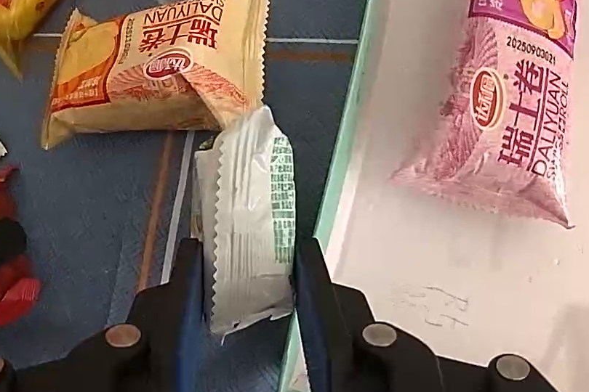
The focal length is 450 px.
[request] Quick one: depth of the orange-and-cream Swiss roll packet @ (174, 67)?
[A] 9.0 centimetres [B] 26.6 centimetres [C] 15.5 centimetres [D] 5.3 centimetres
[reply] [C]
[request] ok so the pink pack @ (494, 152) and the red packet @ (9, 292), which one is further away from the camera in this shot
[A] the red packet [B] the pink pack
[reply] [A]
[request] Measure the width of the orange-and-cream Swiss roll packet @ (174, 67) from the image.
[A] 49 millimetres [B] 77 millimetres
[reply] [A]
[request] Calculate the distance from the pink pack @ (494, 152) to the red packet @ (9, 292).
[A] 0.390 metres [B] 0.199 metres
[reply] [B]
